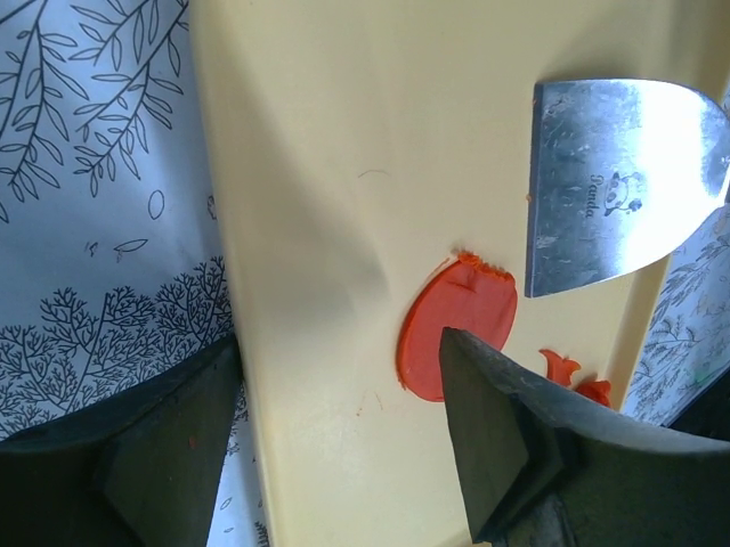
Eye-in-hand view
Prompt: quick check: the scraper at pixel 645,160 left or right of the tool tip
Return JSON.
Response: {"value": "right"}

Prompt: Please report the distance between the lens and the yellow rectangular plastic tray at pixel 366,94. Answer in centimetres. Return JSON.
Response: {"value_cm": 13.6}

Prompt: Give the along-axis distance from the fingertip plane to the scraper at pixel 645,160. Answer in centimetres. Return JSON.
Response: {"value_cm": 6.7}

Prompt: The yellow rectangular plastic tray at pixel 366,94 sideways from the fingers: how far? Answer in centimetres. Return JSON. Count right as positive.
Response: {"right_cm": 0.8}

